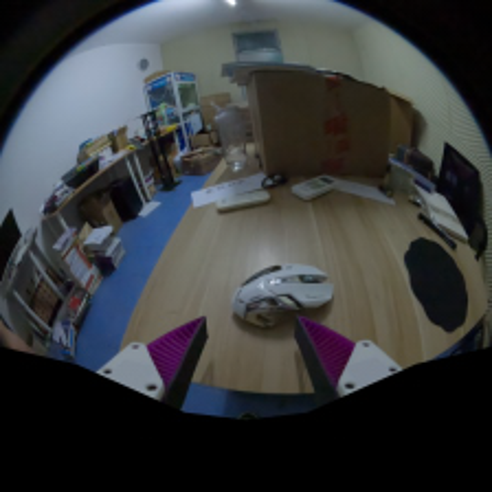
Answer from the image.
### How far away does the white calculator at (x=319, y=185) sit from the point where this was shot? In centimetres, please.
42.2

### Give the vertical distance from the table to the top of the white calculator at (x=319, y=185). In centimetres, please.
2.0

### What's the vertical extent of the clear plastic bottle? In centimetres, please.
19.9

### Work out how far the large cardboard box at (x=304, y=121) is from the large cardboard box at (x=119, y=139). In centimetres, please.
235.4

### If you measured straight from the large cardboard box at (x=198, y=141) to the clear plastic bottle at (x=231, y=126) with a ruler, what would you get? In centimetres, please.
283.1

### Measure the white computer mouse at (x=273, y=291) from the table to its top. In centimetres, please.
4.0

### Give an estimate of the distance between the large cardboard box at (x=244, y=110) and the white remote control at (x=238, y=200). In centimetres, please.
65.7

